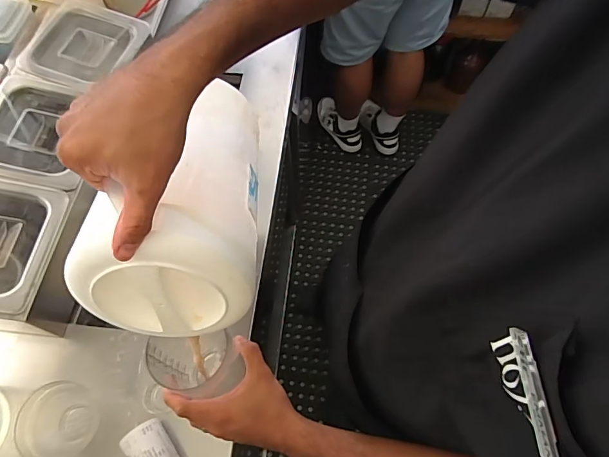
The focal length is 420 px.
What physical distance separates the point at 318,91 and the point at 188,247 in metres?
1.46

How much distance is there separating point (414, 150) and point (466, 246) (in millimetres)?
1455

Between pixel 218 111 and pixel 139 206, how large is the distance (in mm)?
176

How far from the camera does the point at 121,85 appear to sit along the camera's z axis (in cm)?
27.3

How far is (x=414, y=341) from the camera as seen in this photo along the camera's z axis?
0.35m

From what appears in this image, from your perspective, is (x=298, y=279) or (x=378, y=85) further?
(x=378, y=85)

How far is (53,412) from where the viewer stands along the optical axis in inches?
20.00

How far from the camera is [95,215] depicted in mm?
340

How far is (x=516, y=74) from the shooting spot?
0.25m

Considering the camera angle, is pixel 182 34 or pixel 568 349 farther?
pixel 182 34

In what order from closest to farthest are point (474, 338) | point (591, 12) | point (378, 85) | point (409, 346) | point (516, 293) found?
point (591, 12) → point (516, 293) → point (474, 338) → point (409, 346) → point (378, 85)

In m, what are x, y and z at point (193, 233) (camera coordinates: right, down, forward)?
(-0.086, 0.004, 0.324)

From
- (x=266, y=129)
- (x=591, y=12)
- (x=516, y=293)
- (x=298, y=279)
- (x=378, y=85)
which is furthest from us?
(x=378, y=85)

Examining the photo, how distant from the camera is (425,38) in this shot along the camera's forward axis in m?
1.25

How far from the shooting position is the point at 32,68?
647 mm

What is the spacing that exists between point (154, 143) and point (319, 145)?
1.43 metres

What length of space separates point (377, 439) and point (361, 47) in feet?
3.60

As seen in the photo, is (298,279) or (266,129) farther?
(298,279)

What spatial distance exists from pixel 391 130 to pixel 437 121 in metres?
0.29

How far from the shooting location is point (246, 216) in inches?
15.34

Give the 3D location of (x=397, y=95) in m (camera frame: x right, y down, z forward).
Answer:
(0.369, -0.527, 1.650)

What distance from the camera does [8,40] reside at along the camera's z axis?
646mm

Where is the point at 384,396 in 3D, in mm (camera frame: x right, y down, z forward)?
(76, 160, 397)
